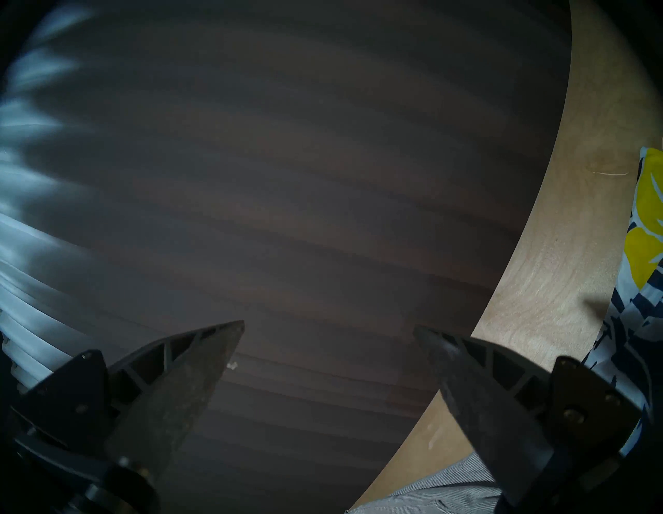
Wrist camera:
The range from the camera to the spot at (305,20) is 56.2 centimeters.
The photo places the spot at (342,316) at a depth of 84.6 centimeters.
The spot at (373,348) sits 88.9 centimeters from the camera.
